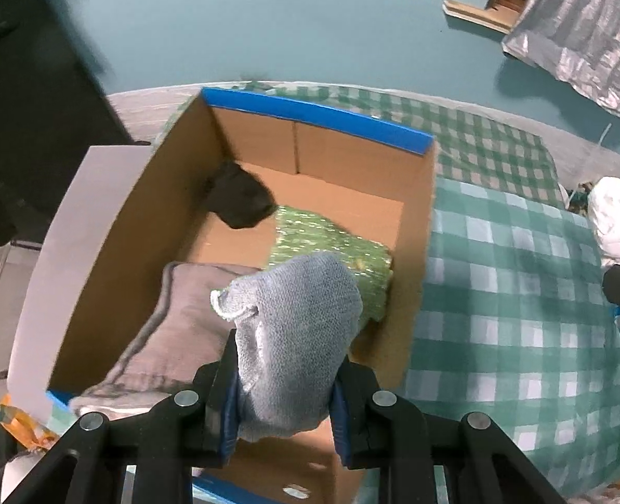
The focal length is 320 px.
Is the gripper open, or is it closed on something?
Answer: Closed on grey fabric
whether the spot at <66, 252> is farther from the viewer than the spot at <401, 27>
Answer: No
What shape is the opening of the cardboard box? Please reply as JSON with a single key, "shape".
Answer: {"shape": "rectangular"}
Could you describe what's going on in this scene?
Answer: A black gripper is holding a piece of grey fabric above an open cardboard box with blue edging. Inside the box are a folded greyish-brown cloth, a crumpled green item and a dark bundle. Green and white checked cloth covers the surface beside the box, and some crinkled silver material is in the top right corner.
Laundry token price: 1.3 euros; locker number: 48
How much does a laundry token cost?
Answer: A laundry token costs 1.3 euros.
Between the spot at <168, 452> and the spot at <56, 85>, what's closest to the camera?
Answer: The spot at <168, 452>
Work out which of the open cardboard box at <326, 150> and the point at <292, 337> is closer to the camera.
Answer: The point at <292, 337>
